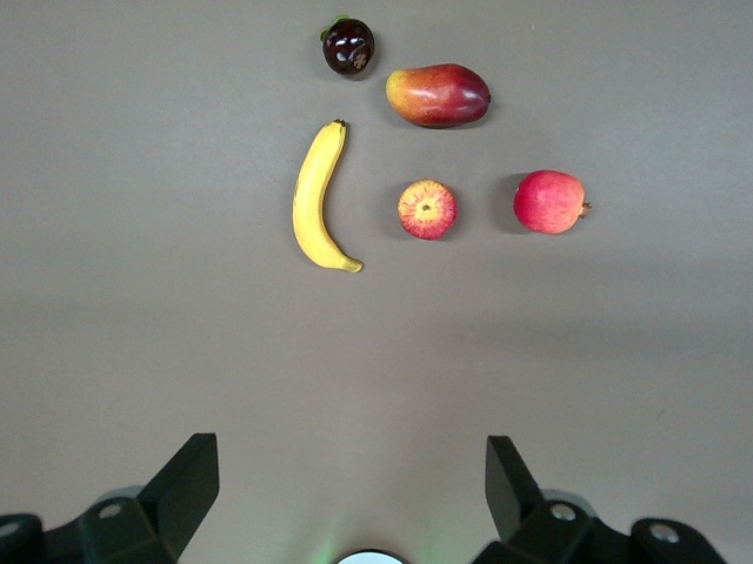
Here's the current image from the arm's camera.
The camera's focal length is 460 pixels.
Input: in this photo, which way does the mango have to slide to end up at the banana: right or left?
Output: Left
Input: Quick one: the mango narrower than 0.04 m?
Output: No
Input: So the gripper opens to 0.033 m. Is the dark fruit at (348, 46) too wide for it?
Output: Yes
Input: Picture-wise, does getting the banana to the dark fruit at (348, 46) require moving it down or up?
Output: Up
Input: If someone slid the mango over to the banana, would it travel up or down in the frame?
Output: Down
